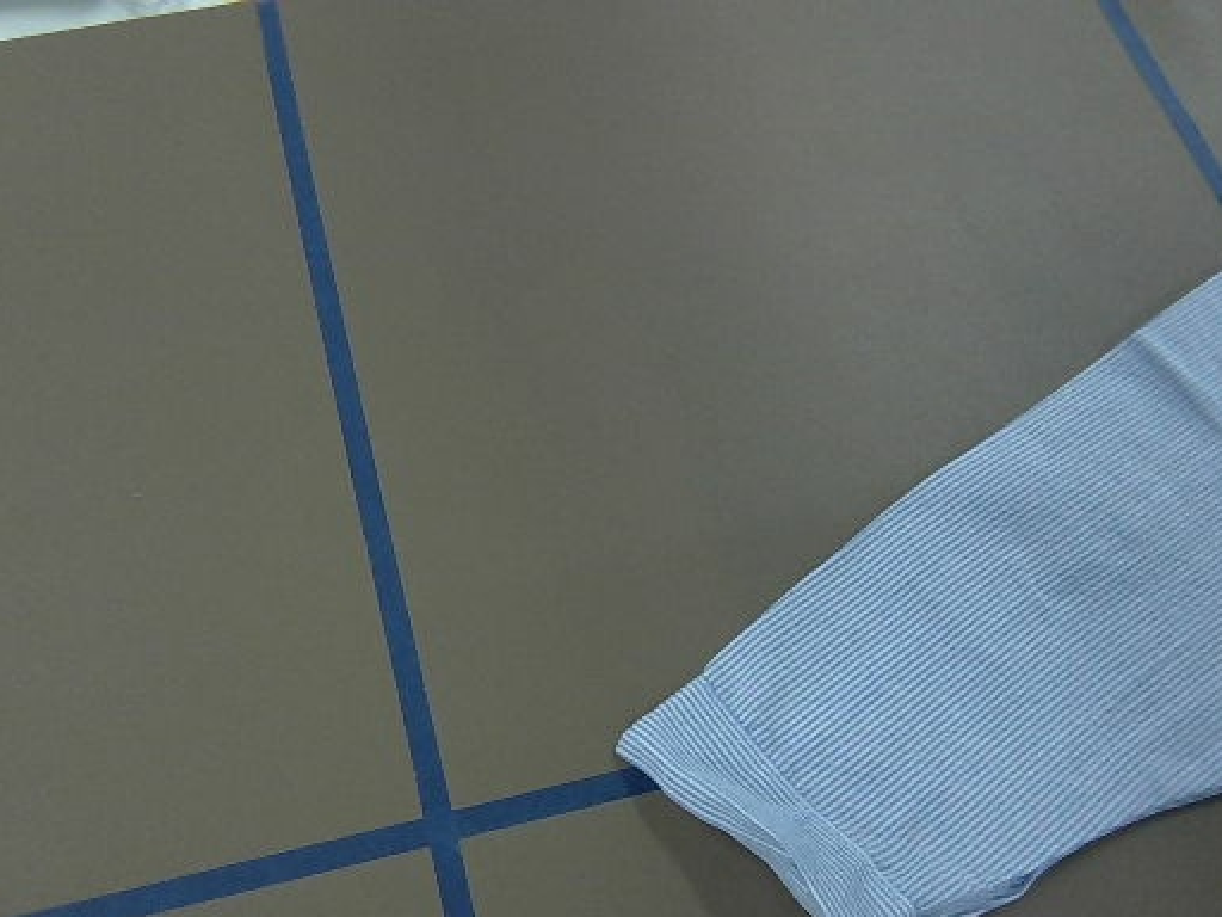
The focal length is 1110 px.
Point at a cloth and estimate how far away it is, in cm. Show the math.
Location: (1039, 662)
Opposite edges: (939, 471), (1173, 805)
Size in the image = sqrt((1173 - 939)^2 + (805 - 471)^2) = 408 px
Physical size: about 14.7 cm
Distance from the camera = focal length * physical size / size in the image = 1110 * 14.7 / 408 = 40.0 cm
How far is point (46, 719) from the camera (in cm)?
39.6
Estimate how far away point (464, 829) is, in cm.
38.5
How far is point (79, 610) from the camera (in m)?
0.412
